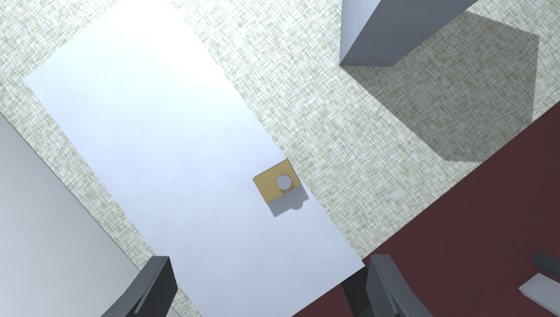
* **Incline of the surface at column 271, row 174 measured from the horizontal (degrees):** 0°
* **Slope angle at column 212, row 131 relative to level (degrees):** 0°
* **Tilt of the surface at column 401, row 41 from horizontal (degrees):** 90°
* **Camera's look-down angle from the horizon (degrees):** 86°
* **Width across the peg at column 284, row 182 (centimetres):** 2.2 centimeters
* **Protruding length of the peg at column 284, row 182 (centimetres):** 1.2 centimeters
